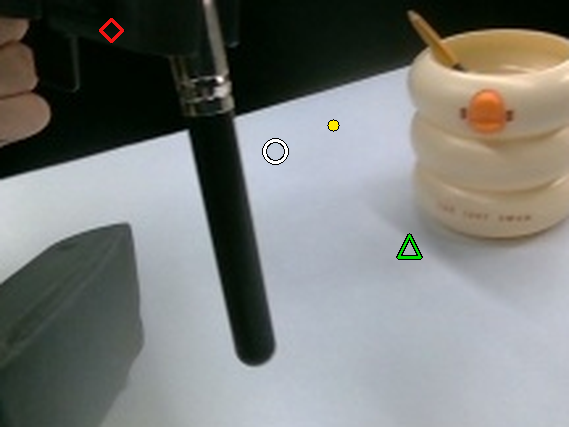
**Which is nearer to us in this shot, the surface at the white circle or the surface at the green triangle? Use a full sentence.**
Between the surface at the white circle and the surface at the green triangle, the one closer to the camera is the surface at the green triangle.

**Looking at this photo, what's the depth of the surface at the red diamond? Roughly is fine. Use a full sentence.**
The surface at the red diamond appears at a camera distance of 132 millimetres.

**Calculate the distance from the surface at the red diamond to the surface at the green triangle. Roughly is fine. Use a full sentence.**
The direct distance between the surface at the red diamond and the surface at the green triangle works out to 237 millimetres.

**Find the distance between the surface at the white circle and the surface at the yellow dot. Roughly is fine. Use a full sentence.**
Measured in 3D, the distance from the surface at the white circle to the surface at the yellow dot is 64 millimetres.

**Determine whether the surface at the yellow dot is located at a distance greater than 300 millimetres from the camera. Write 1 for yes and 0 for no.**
1

